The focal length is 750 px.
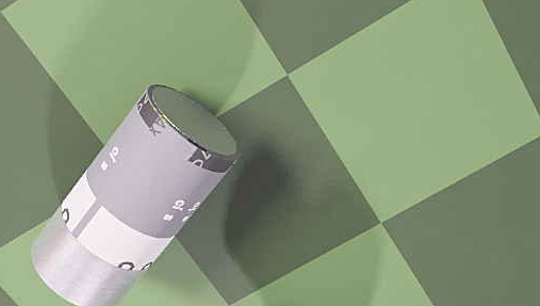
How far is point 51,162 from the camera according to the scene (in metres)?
0.188

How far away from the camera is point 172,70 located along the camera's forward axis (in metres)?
0.180

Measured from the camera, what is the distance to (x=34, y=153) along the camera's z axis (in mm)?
187

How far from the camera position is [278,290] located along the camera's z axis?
0.205m

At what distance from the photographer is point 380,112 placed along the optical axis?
0.185 m

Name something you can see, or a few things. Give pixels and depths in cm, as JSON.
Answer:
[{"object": "battery", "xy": [133, 198], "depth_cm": 16.4}]

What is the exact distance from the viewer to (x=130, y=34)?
176 millimetres

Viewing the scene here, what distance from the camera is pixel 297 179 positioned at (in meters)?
0.192

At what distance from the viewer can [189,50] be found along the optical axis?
17.8 centimetres
